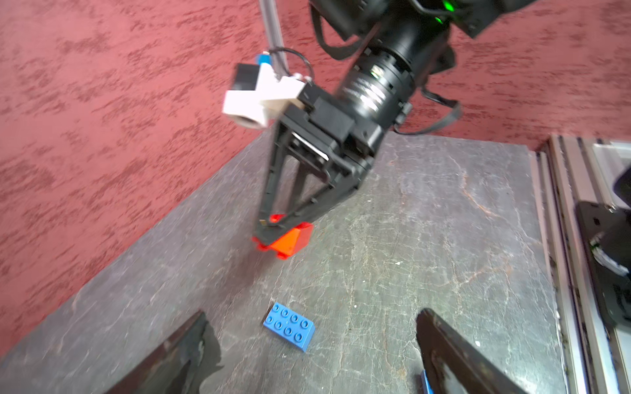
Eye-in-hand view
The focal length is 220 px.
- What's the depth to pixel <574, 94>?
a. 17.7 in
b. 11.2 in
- a.
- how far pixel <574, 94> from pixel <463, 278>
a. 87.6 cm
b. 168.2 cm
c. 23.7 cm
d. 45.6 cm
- d.
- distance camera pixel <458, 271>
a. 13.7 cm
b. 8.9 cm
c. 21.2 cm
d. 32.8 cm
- d.
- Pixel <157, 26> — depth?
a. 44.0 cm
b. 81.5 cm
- a.
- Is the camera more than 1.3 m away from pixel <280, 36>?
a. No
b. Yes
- a.
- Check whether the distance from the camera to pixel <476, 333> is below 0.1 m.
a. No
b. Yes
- a.
